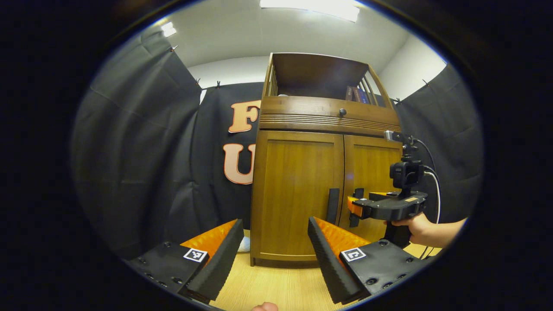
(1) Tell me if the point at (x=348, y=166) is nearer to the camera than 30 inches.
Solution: yes
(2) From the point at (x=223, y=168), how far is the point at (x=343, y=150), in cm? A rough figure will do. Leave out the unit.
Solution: 87
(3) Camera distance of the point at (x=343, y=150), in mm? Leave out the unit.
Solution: 415
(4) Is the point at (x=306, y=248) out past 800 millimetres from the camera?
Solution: no
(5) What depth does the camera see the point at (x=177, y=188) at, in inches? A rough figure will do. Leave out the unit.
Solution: 31
